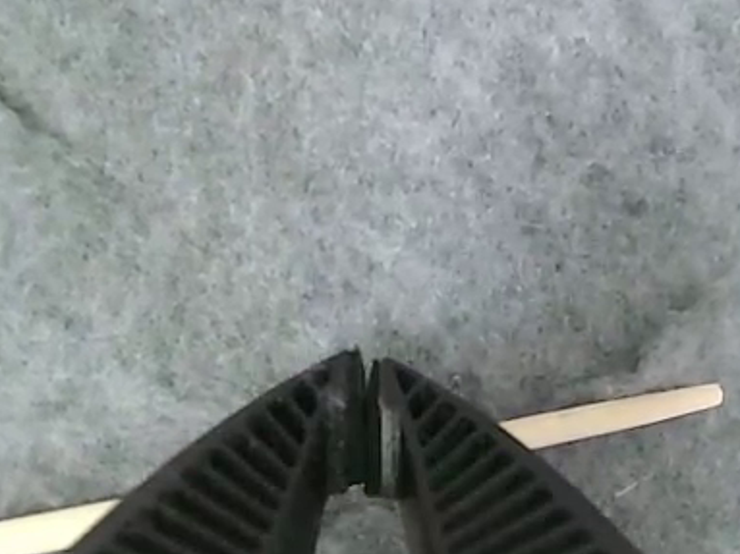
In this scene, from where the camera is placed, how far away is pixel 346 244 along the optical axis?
154 mm

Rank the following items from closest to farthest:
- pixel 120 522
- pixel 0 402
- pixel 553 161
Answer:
pixel 120 522 < pixel 0 402 < pixel 553 161

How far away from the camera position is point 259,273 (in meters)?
0.150

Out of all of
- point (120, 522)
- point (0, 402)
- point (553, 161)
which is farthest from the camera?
point (553, 161)

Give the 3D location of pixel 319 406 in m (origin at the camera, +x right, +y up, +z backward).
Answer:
(-0.007, -0.018, -0.121)

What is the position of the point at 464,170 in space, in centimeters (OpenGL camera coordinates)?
(1.8, 2.0, -16.1)

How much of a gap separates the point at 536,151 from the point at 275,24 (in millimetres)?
54

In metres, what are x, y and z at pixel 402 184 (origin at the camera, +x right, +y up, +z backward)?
(0.006, 0.017, -0.158)

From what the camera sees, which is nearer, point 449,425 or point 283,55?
point 449,425

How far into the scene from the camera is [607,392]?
16.3 cm

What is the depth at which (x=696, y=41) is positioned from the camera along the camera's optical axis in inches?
6.96

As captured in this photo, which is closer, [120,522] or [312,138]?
[120,522]

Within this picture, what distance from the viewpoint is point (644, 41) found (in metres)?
0.174

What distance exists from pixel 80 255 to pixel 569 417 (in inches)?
3.46

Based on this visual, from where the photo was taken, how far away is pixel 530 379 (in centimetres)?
15.9

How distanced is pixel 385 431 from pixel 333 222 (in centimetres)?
4.6

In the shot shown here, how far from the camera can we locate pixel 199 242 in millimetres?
148

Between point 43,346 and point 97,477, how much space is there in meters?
0.022

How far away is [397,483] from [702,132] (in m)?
0.103

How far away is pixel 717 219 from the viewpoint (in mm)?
173

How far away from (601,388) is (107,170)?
96mm

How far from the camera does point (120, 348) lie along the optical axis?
14.3 centimetres
